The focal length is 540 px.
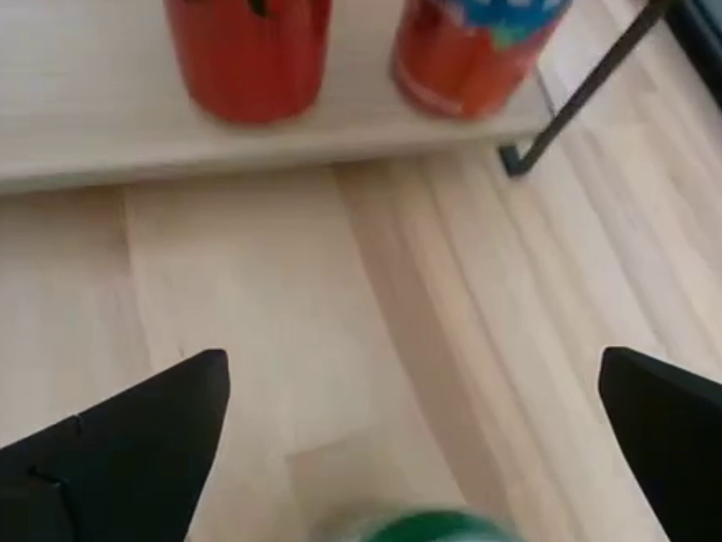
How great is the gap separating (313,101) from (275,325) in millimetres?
106

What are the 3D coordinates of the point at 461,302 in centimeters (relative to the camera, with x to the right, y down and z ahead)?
(5.2, 1.6, 28.0)

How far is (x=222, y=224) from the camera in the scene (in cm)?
27.4

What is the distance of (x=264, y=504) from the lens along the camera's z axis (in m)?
0.230

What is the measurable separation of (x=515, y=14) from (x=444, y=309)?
14.0 centimetres

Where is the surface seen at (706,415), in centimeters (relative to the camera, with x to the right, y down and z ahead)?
(5.0, 2.1, 7.6)

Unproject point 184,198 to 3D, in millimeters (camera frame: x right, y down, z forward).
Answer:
(-90, -37, 276)

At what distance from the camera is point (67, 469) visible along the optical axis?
0.200 ft

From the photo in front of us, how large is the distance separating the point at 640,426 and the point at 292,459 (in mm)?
175

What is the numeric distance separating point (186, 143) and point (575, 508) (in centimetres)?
24.6

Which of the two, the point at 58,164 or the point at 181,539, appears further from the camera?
the point at 58,164

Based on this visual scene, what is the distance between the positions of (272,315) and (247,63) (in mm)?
115

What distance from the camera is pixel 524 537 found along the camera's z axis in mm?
242

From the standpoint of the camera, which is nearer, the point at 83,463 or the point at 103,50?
the point at 83,463

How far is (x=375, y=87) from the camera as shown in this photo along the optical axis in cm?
26.6

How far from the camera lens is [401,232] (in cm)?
28.9

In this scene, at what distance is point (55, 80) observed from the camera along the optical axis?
240 millimetres

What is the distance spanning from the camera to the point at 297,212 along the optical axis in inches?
11.13

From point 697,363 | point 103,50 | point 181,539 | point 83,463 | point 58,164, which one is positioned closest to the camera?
point 83,463

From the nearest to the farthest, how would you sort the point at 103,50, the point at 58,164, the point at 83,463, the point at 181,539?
the point at 83,463 < the point at 181,539 < the point at 58,164 < the point at 103,50

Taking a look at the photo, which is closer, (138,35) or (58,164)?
(58,164)

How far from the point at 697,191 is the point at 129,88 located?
331 mm

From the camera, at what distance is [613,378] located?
102mm
